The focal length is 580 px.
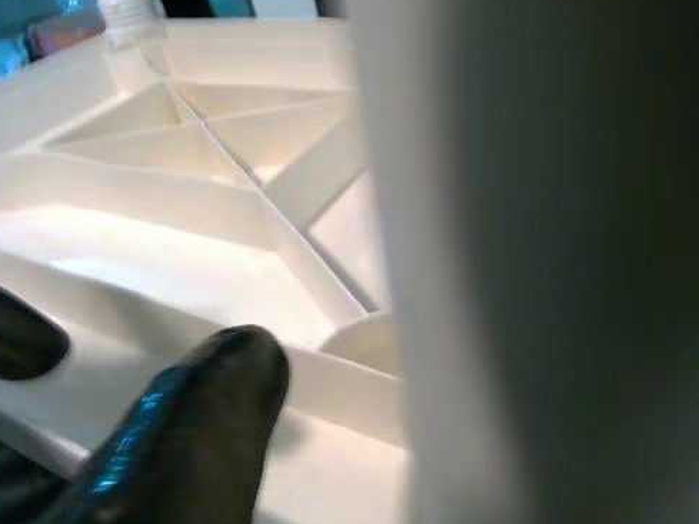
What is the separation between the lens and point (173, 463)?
6.8 cm

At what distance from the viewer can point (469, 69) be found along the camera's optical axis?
0.242ft

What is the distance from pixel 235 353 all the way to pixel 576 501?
5.0cm

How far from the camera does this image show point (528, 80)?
0.228 feet

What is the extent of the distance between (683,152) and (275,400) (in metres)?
0.067

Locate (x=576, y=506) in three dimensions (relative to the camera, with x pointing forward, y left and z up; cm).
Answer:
(6.9, -2.8, -3.0)

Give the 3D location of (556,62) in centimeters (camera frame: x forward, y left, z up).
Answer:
(6.7, -2.5, 2.4)

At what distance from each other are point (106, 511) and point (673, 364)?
6.4 cm

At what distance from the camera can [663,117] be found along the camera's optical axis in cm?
6.4

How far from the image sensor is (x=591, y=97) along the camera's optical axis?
0.065 meters

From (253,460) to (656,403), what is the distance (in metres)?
0.053

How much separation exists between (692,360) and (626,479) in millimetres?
17

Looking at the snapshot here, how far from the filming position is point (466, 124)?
0.077 m

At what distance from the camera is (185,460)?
0.228 feet

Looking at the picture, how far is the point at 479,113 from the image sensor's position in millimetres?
75

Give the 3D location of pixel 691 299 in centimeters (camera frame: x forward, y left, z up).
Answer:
(6.8, -4.2, -0.5)

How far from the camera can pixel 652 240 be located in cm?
7.0
